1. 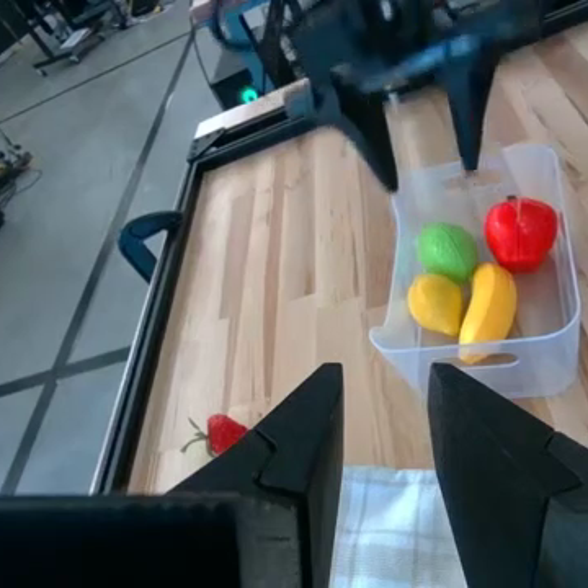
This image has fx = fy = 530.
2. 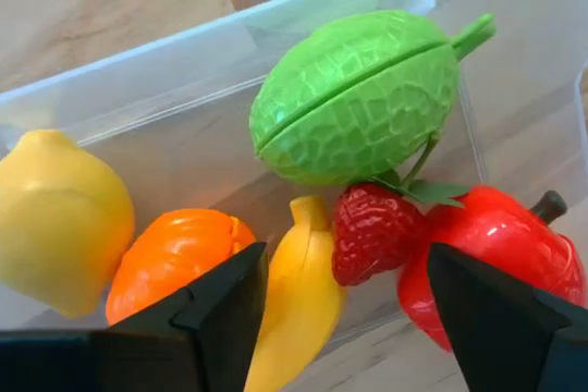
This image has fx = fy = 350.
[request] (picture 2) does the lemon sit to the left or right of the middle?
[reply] left
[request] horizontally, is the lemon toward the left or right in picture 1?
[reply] right
